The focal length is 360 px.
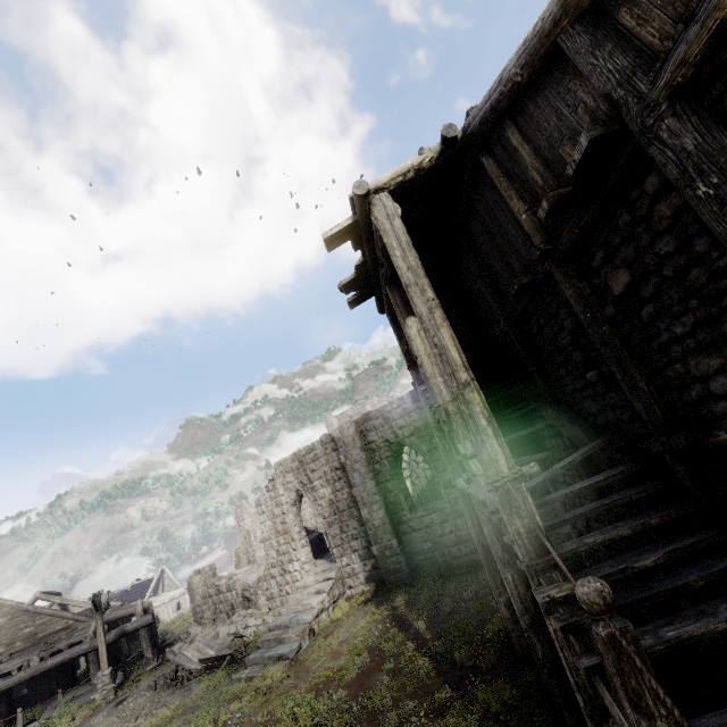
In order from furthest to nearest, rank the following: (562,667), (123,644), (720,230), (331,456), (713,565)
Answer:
(123,644)
(331,456)
(562,667)
(713,565)
(720,230)

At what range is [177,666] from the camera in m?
16.7

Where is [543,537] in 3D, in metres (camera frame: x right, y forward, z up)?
(1.95, 3.94, -1.89)

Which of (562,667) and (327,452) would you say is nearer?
(562,667)

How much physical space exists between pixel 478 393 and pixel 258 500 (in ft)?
62.5

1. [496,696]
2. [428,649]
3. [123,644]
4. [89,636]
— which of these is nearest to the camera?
[496,696]

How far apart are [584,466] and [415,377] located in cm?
449

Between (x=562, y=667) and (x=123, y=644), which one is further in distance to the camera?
(x=123, y=644)

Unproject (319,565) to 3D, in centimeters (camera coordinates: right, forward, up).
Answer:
(-244, 2025, -1123)

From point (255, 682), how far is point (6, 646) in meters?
18.3

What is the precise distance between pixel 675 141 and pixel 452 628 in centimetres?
1238

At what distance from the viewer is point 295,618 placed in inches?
601

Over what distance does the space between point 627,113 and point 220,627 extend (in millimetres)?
24701

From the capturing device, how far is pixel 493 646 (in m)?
9.20

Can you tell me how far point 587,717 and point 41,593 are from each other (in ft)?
127

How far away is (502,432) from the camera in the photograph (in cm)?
933

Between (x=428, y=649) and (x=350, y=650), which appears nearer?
(x=428, y=649)

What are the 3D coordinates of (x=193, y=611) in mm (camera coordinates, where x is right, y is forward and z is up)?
(-10424, 22312, -15235)

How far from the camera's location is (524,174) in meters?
5.56

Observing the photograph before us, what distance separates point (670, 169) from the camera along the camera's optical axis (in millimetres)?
3143

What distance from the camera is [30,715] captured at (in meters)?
18.5

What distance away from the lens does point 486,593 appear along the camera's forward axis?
12.1 metres

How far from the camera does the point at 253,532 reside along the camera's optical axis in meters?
27.0
